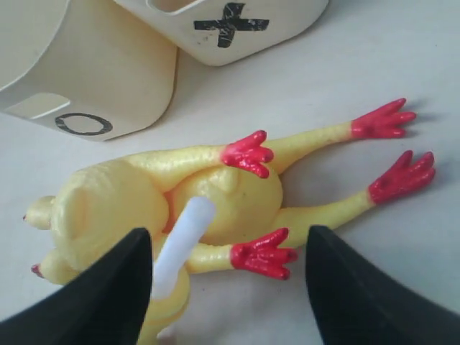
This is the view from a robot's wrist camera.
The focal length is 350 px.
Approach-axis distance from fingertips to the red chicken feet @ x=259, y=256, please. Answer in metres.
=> Approximately 0.056 metres.
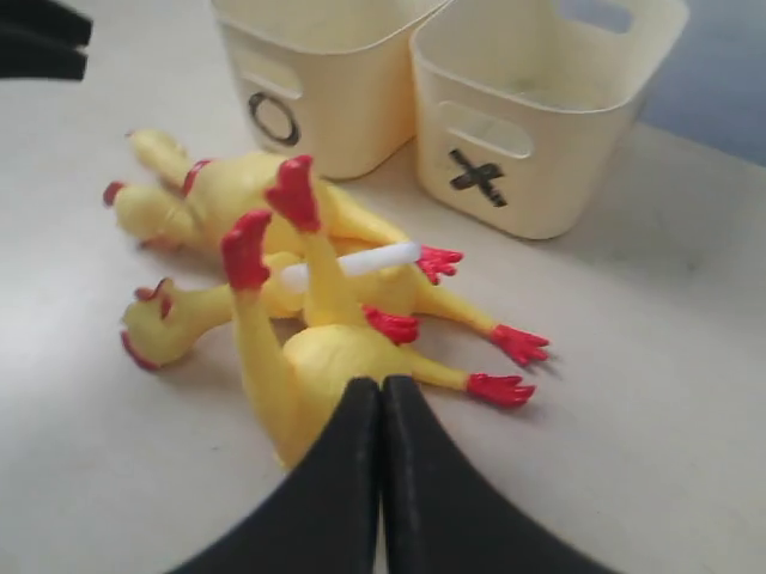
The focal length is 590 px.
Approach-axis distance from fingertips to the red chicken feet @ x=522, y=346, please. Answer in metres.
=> Approximately 0.284 metres.
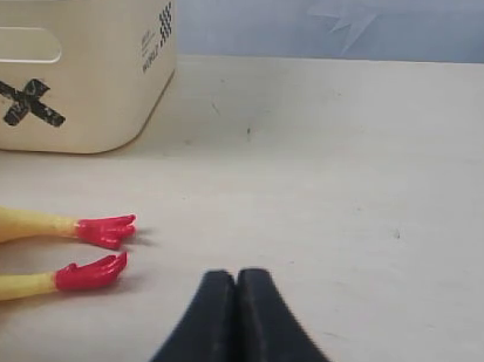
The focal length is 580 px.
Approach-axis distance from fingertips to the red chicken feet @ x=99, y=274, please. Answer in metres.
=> Approximately 0.217 metres.
